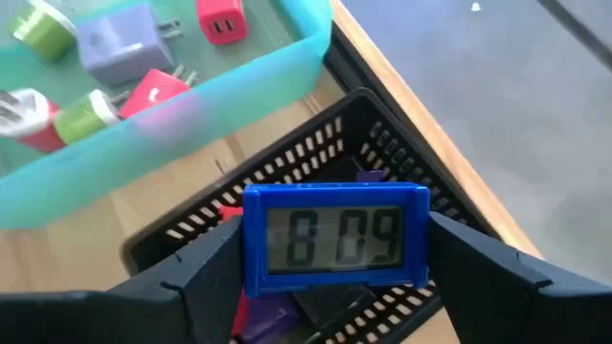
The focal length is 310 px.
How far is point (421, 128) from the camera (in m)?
0.206
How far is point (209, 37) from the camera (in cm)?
24.1
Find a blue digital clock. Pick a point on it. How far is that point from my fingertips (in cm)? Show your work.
Where the fingertips would meet: pixel (341, 225), depth ≈ 10.9 cm
Blue digital clock: pixel (334, 234), depth ≈ 9.4 cm
Forward = object depth − fingertip depth = 9.4 − 10.9 = -1.5 cm
Right of the fingertips ≈ -0.4 cm
Down from the fingertips ≈ 0.0 cm
Straight-line distance = √(forward² + right² + down²) = √((-1.5)² + (-0.4)² + 0.0²) = 1.6 cm
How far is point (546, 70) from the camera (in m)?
1.169
